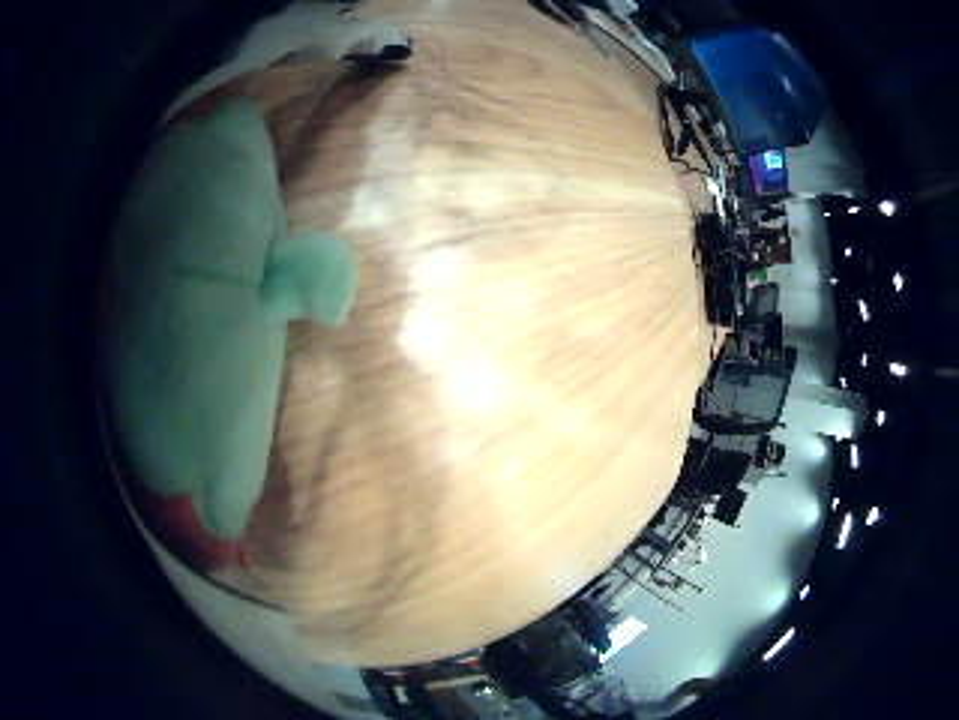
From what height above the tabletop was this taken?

5.6cm

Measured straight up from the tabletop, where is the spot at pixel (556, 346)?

0.0cm

